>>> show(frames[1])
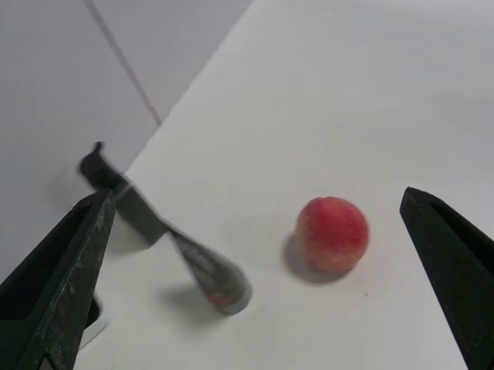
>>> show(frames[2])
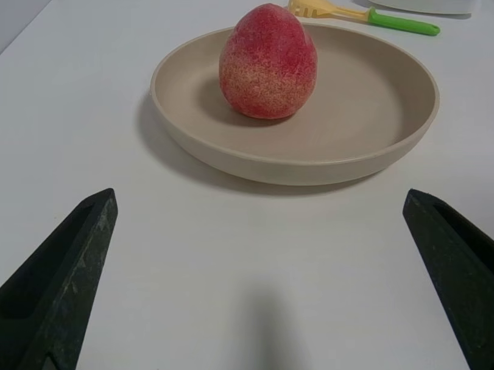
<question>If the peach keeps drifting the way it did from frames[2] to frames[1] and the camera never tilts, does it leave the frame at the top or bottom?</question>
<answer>Bottom.</answer>
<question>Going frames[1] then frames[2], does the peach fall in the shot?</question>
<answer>No.</answer>
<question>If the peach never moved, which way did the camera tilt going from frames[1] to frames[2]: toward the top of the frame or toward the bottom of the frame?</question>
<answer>Toward the bottom of the frame.</answer>
